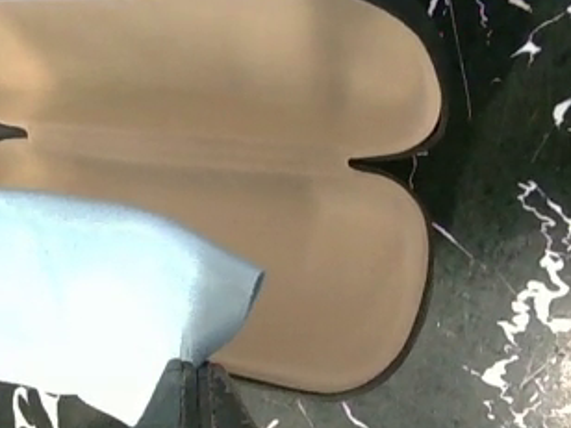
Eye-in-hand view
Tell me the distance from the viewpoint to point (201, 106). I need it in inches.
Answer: 7.5 in
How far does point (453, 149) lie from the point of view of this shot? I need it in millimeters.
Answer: 187 mm
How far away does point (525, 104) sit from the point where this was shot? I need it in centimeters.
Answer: 17.7 cm
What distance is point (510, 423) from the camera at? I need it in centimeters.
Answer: 20.9 cm
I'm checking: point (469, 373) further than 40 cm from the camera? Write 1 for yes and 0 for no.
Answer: 0
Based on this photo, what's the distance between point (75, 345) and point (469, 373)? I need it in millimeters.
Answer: 112 mm
